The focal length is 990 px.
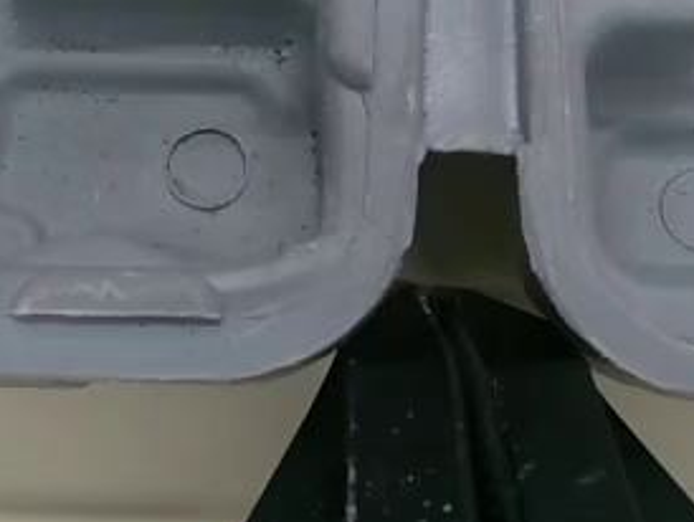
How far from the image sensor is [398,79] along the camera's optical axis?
0.080 metres

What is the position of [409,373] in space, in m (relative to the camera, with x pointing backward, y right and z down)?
(-0.075, 0.005, 0.009)

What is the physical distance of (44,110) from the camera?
0.100 m

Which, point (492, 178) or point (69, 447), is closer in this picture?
point (492, 178)

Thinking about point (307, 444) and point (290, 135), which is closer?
point (307, 444)

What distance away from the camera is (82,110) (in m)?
0.100

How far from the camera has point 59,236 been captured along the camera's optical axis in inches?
3.81

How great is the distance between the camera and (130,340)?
0.249 feet

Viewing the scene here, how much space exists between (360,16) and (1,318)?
37 mm

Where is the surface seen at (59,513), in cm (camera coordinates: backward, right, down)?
(-10.3, -3.0, 2.6)

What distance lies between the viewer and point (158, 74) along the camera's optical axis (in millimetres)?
99

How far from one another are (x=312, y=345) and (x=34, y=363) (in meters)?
0.021

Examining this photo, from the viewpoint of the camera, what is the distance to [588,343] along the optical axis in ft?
0.240

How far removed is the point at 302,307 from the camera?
2.89 inches

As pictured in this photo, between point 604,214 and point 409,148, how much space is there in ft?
0.086

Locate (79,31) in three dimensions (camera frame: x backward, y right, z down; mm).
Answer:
(-100, -27, -23)

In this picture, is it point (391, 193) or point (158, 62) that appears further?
point (158, 62)

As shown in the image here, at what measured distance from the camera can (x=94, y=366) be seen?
0.076 meters

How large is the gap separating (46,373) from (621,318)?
0.142 feet

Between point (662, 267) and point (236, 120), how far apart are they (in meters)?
0.043

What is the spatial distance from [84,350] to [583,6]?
0.050m
